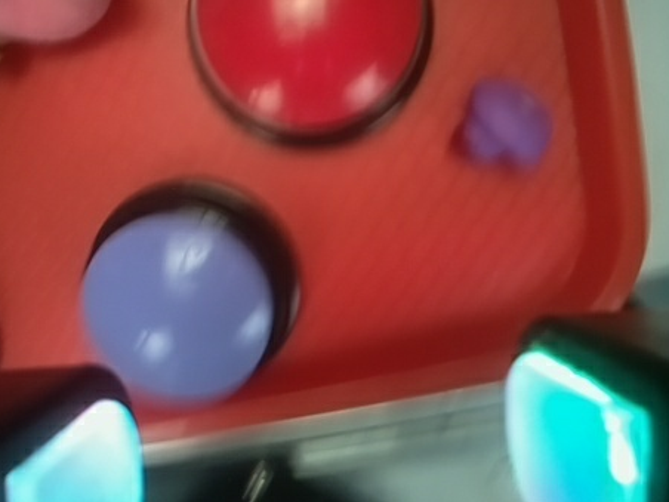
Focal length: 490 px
### Is the camera more than 0.068 meters away from pixel (61, 31)? True or false?
True.

### Tell me the distance from the viewpoint to pixel (583, 157). [metres] No need to be exact.
It's about 0.20 meters away.

### depth of pixel (59, 347)
[metres] No need to be exact.
About 0.22 meters from the camera.

### Measure the straight-line distance from pixel (489, 304) to pixel (203, 465). [metres] No need to be exact.
Around 0.15 meters, point to point.

